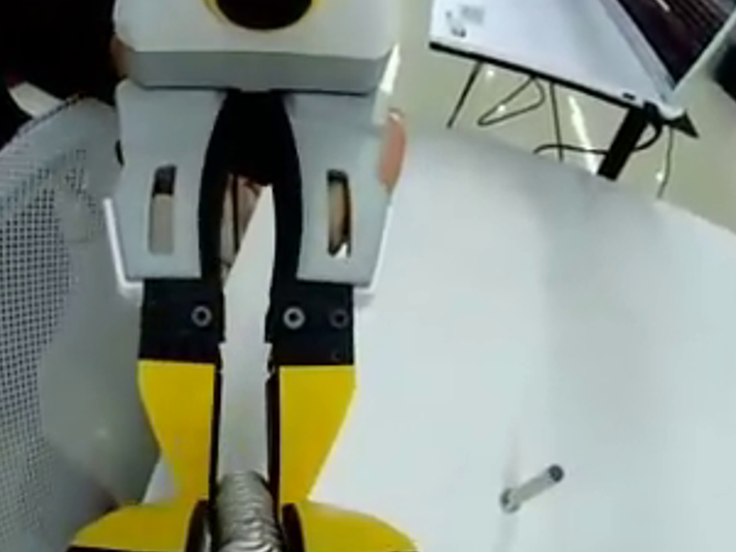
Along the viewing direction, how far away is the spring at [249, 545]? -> 3.8 inches
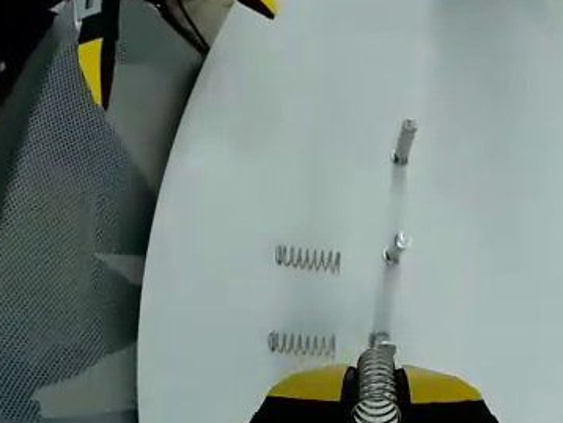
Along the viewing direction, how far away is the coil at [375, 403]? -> 3.4 inches
